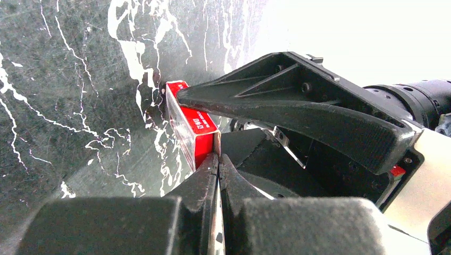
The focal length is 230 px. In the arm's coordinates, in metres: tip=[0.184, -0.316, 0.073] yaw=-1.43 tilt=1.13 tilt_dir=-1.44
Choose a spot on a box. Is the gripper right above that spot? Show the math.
Box: at (198, 134)
Going straight down, the gripper lands at: (217, 157)
Offset right in the picture ≈ -0.006 m
Offset up in the picture ≈ 0.025 m
Picture right, in the arm's axes = (cos(yaw), sin(yaw)) = (cos(-1.43), sin(-1.43)) = (0.140, -0.990)
Picture up, in the arm's axes = (-sin(yaw), cos(yaw)) = (0.990, 0.140)
Move = offset right · picture right + offset up · picture up = -0.006 · (0.140, -0.990) + 0.025 · (0.990, 0.140) = (0.024, 0.009) m
New position = tip + move = (0.184, -0.316) + (0.024, 0.009) = (0.208, -0.307) m
Distance to move = √(0.024² + 0.009²) = 0.026 m
Lined up (within 0.02 m)? 0.026 ≥ 0.02, so no
